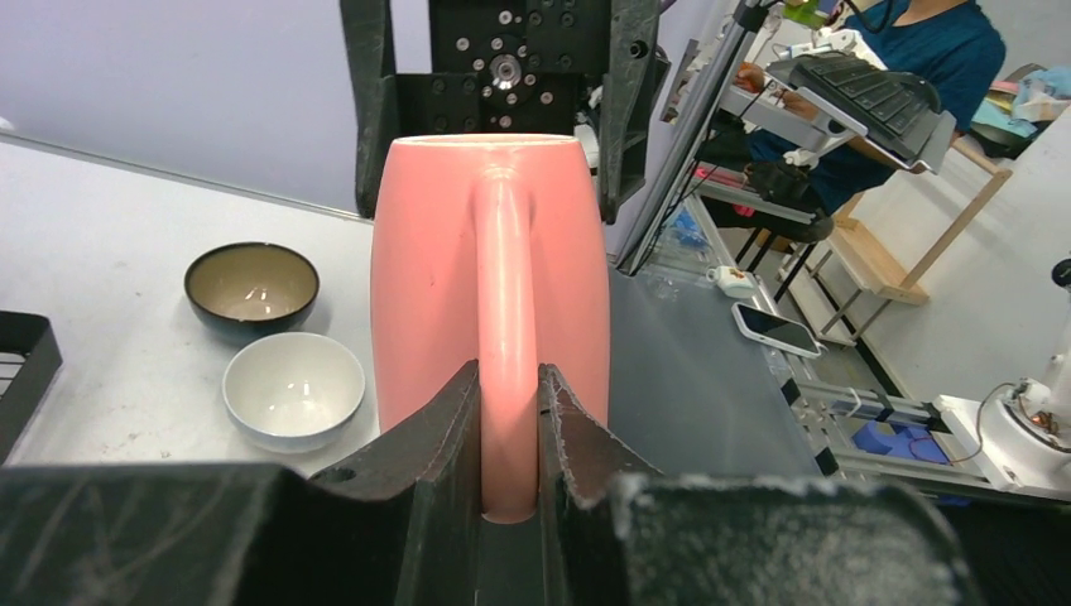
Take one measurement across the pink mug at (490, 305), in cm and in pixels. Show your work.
True size ~ 9.6 cm
Endpoints: (490, 134), (490, 519)
Size in the image = 519 - 134 = 385 px
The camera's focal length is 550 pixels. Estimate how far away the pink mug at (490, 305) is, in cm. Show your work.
Distance from the camera = focal length * true size / size in the image = 550 * 9.6 / 385 = 13.7 cm
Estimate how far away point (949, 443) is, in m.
0.82
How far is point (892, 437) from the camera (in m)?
0.80
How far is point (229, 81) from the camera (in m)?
0.72
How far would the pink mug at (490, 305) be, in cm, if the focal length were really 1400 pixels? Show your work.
Distance from the camera = focal length * true size / size in the image = 1400 * 9.6 / 385 = 34.9 cm
